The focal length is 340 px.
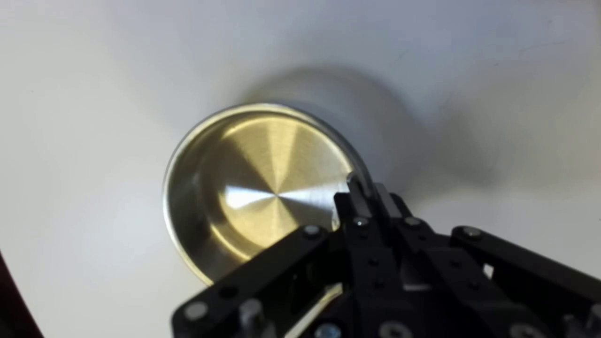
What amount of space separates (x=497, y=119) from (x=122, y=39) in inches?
7.23

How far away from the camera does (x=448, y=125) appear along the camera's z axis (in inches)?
6.35

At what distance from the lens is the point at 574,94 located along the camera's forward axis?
15.0 cm

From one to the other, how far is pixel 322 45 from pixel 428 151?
0.07m

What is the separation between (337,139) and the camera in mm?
163

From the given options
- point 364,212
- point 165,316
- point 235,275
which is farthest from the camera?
point 165,316

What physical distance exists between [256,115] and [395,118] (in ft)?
0.22

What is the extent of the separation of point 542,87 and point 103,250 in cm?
25.0

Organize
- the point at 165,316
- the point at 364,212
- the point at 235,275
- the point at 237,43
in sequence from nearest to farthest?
the point at 235,275 → the point at 364,212 → the point at 237,43 → the point at 165,316

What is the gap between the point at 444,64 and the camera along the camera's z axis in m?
0.15

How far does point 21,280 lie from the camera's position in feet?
0.74

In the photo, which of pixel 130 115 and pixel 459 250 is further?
pixel 130 115

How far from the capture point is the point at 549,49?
0.15 m

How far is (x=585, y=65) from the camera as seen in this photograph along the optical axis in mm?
147

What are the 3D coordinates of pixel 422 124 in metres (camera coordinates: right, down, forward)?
(0.057, -0.022, 0.163)

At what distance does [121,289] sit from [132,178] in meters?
0.08

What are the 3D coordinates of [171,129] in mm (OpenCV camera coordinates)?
(-68, -22, 181)

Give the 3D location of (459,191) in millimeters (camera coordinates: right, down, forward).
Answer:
(78, 10, 169)

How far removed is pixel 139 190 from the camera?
195 mm

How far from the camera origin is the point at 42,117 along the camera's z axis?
19.0 cm

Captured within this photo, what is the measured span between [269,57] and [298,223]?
88 mm

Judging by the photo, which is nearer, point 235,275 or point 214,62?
point 235,275

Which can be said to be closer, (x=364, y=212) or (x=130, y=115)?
(x=364, y=212)
